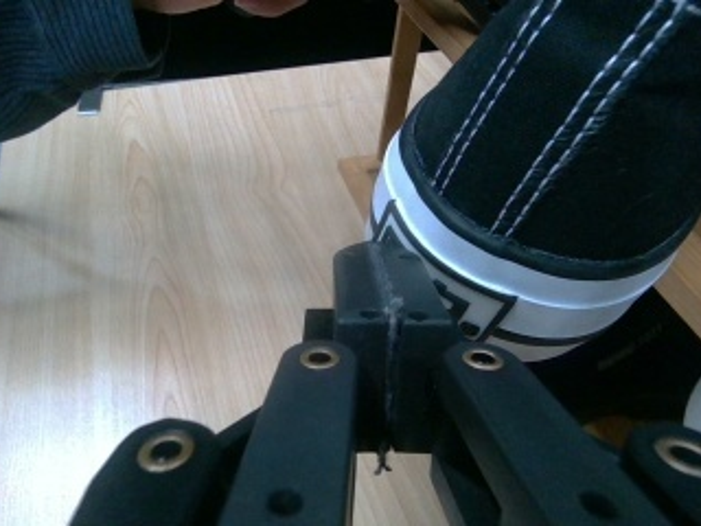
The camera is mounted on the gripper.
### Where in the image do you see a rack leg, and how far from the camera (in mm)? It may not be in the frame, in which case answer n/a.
399,75, 382mm

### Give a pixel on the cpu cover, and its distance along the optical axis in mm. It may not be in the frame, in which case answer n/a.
n/a

